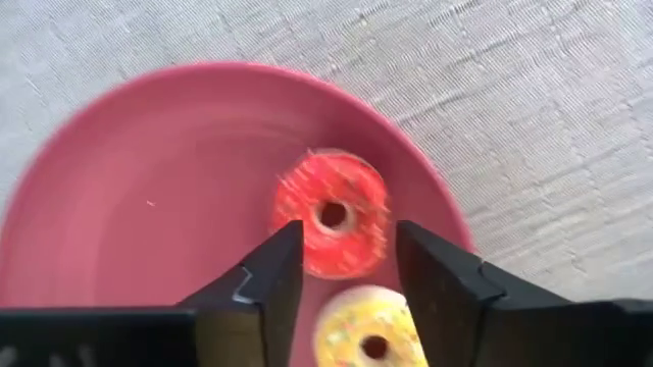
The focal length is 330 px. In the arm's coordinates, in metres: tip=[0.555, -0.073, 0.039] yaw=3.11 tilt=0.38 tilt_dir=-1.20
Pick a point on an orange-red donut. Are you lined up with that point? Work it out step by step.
Orange-red donut: pixel (332, 193)
Where the gripper would land: (359, 229)
Offset right in the image ≈ -0.010 m
Offset up in the image ≈ 0.014 m
Image right, in the arm's axes = (cos(yaw), sin(yaw)) = (cos(3.11), sin(3.11)) = (-1.000, 0.032)
Image up, in the arm's axes = (-sin(yaw), cos(yaw)) = (-0.032, -1.000)
Move = offset right × image right + offset up × image up = -0.010 × (-1.000, 0.032) + 0.014 × (-0.032, -1.000) = (0.010, -0.014) m
Goal = tip + move = (0.555, -0.073) + (0.010, -0.014) = (0.565, -0.087) m
Length of the move = √(0.010² + (-0.014)²) = 0.017 m
Lined up (within 0.02 m)? 0.017 < 0.02, so yes
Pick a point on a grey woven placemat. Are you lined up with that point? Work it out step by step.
Grey woven placemat: pixel (511, 80)
Where the gripper would land: (359, 229)
Offset right in the image ≈ 0.065 m
Offset up in the image ≈ 0.064 m
Image right, in the arm's axes = (cos(yaw), sin(yaw)) = (cos(3.11), sin(3.11)) = (-1.000, 0.032)
Image up, in the arm's axes = (-sin(yaw), cos(yaw)) = (-0.032, -1.000)
Move = offset right × image right + offset up × image up = 0.065 × (-1.000, 0.032) + 0.064 × (-0.032, -1.000) = (-0.067, -0.062) m
Goal = tip + move = (0.555, -0.073) + (-0.067, -0.062) = (0.488, -0.135) m
Length of the move = √((-0.067)² + (-0.062)²) = 0.091 m
Lined up (within 0.02 m)? 0.091 ≥ 0.02, so no
